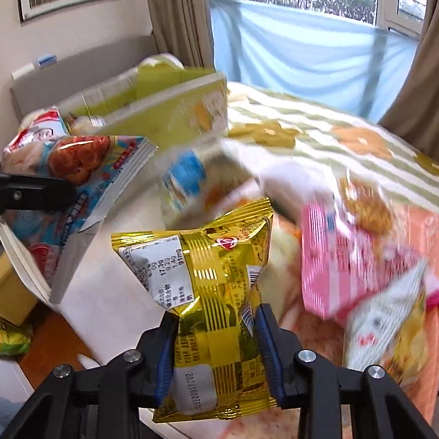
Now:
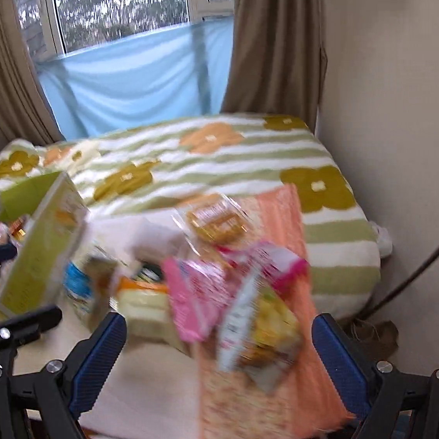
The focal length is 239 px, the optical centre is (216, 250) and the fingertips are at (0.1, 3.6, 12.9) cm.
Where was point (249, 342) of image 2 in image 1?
[388, 351]
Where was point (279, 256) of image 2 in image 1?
[427, 275]
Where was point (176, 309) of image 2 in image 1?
[306, 261]
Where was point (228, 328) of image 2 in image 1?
[373, 319]
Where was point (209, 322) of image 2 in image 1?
[343, 300]
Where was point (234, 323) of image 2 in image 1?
[381, 318]
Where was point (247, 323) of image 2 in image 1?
[395, 326]
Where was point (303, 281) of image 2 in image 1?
out of view
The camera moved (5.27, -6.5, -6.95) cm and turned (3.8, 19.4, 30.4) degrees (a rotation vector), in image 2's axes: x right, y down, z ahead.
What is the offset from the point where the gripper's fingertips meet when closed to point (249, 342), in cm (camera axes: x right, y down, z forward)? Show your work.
Match in image 1: (388, 351)
Lens distortion: too large to triangulate
Depth by eye ≈ 20.1 cm
Right of the camera ≈ 2.9 cm
Down from the camera ≈ 8.2 cm
From the fingertips = (right, down, depth) - fingertips = (2.9, 8.2, 20.1) - (0.1, 3.6, 12.9) = (2.8, 4.6, 7.2) cm
Between the fingers? no
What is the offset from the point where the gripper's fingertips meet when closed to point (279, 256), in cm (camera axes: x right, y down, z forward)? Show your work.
Match in image 1: (427, 275)
Lens distortion: too large to triangulate
Depth by eye ≈ 30.6 cm
Right of the camera ≈ 8.3 cm
Down from the camera ≈ 0.8 cm
From the fingertips = (right, down, depth) - fingertips = (8.3, 0.8, 30.6) - (0.1, 3.6, 12.9) = (8.2, -2.8, 17.7) cm
Between the fingers? no
